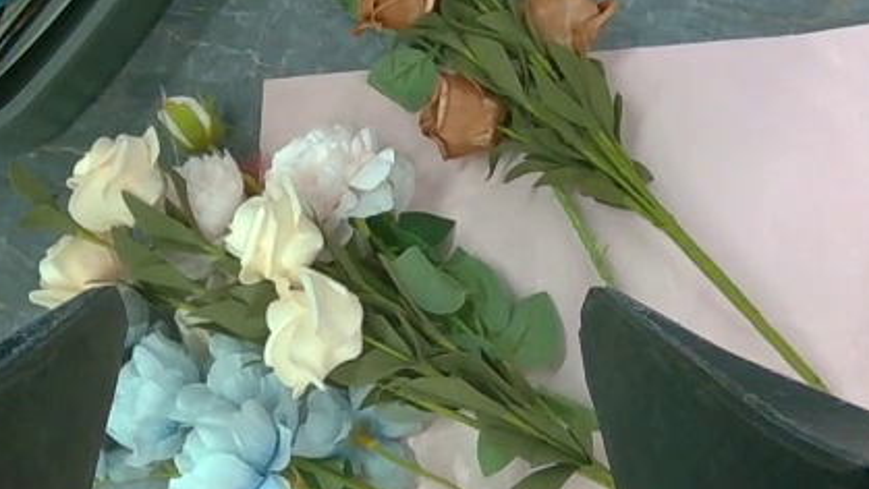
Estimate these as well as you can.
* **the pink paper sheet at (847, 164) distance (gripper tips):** 33.0 cm.
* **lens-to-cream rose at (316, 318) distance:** 31.1 cm.
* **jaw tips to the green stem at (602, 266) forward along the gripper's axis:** 14.2 cm.
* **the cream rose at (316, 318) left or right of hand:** Left.
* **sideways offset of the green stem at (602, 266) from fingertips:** 11.7 cm right.
